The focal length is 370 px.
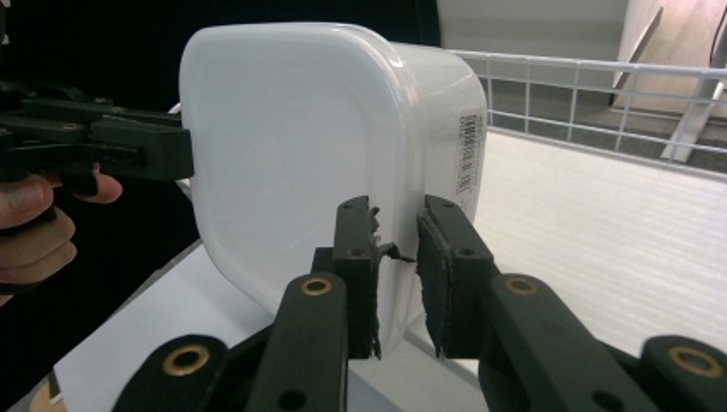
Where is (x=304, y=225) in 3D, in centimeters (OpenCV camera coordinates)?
(-2.5, 0.9, 16.0)

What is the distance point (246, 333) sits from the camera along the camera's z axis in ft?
1.42

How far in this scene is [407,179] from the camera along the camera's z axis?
102mm

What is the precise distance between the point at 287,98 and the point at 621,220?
0.17 metres

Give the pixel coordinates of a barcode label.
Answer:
[467, 153]

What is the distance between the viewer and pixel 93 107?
0.596 feet

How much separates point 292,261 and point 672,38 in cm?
218.2

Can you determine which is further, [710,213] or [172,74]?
[172,74]

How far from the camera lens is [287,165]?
0.15 meters

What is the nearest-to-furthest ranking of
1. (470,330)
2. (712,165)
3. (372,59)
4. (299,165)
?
(470,330)
(372,59)
(299,165)
(712,165)

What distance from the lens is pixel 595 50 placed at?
4.568 feet

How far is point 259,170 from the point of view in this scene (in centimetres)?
16.6

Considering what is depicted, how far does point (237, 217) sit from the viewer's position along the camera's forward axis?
0.18 m

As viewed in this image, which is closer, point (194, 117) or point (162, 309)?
point (194, 117)

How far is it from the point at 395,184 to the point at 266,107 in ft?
0.24

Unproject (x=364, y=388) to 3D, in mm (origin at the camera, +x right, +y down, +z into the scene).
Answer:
(1, 173, 351)

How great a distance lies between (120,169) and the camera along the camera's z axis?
16.3cm

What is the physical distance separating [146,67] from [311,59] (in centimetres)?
107.9
